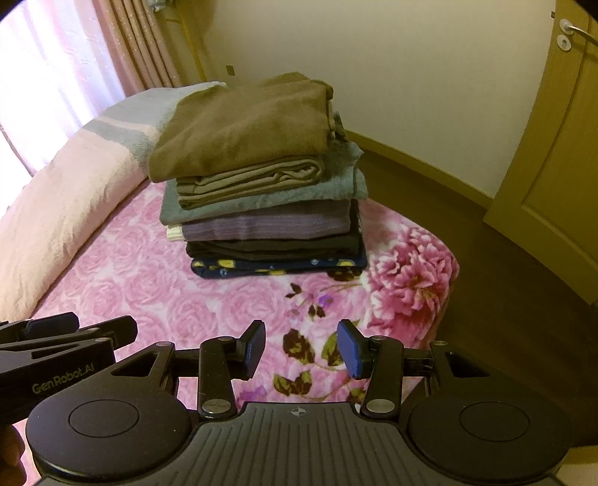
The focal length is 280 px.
### From the camera's point of view, is the spot at pixel (477,76) or the spot at pixel (302,111) farther away? Reply in plain English.
I'd go with the spot at pixel (477,76).

### How much distance separates the camera from the spot at pixel (280,133)? I need it in cm. Reply in plain English.
I'd say 29.1 centimetres.

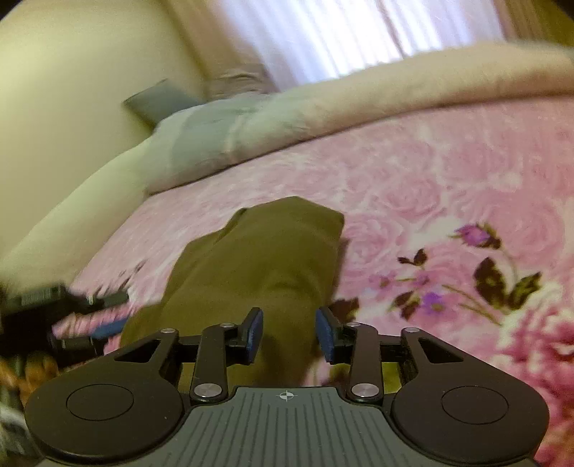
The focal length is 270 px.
### From the camera's point of view, is the spot at pixel (65,233) or the spot at pixel (135,165) farther away? Reply in plain English.
I'd go with the spot at pixel (135,165).

### How much distance separates the camera from the spot at pixel (254,192)? I need it in cm. Reply in plain English.
I'd say 55.0 centimetres.

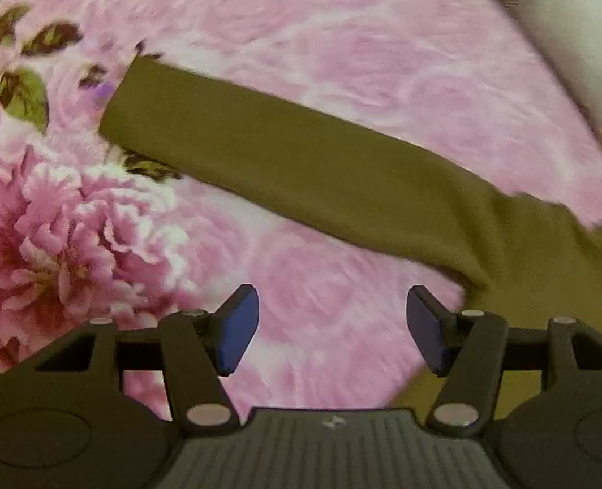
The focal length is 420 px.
### How much distance separates the camera from the spot at pixel (418,267)? I need it in cm. Reply in plain English.
I'd say 38.8 centimetres.

